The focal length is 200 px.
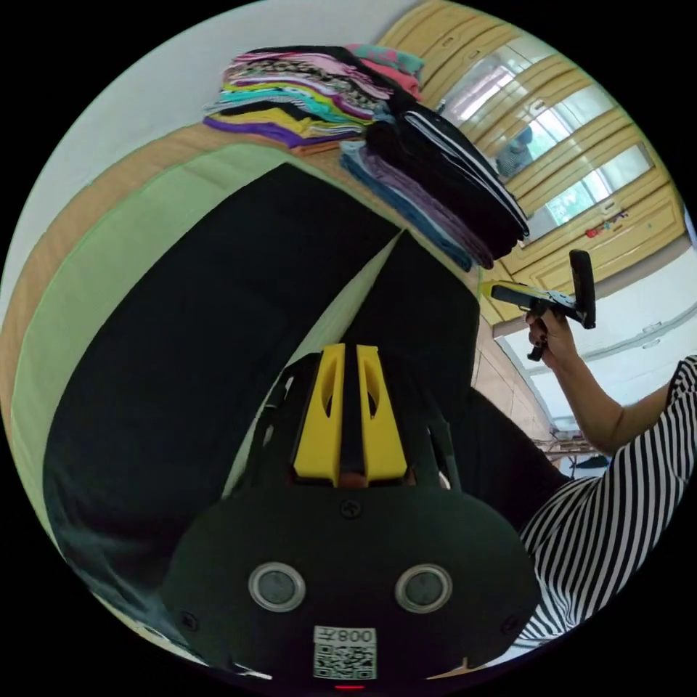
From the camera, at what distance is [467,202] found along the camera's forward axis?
358 mm

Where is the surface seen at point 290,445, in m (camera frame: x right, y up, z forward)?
(-0.023, -0.033, 0.069)

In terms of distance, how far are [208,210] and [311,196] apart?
206 mm

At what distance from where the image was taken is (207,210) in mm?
240

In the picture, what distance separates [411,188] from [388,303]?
322mm

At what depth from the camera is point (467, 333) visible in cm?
39.7

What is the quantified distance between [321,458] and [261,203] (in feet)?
1.340

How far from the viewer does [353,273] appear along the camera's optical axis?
0.327 m

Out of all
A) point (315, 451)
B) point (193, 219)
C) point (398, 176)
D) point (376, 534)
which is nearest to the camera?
point (376, 534)

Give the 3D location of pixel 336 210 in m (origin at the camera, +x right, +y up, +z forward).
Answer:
(-0.031, 0.294, 0.354)

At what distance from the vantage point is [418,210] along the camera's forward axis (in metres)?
0.417

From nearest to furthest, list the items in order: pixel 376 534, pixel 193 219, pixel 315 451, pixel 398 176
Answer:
pixel 376 534, pixel 315 451, pixel 193 219, pixel 398 176

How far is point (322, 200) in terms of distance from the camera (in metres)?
0.350

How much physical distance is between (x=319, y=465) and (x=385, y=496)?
2.5 cm

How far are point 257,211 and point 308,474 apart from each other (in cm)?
38.9

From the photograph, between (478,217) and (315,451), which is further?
(478,217)

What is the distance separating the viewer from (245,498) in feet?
0.154

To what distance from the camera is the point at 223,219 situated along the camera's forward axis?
0.815 feet

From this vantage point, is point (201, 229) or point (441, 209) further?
point (441, 209)

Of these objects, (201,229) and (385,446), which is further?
(201,229)

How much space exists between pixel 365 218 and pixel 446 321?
0.277 m

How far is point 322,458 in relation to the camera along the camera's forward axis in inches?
2.58

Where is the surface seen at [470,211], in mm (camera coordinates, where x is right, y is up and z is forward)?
(293, 352, 375)
